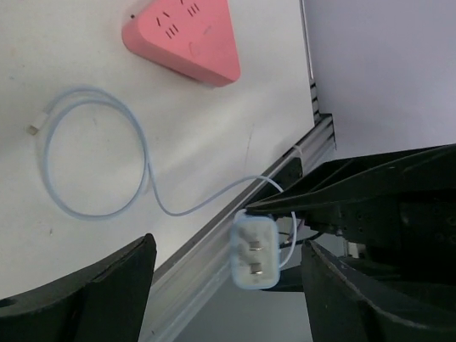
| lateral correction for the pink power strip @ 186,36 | left |
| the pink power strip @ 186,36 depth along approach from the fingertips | 26.9cm |
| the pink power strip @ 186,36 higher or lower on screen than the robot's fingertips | higher |
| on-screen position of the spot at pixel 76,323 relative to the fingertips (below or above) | below |
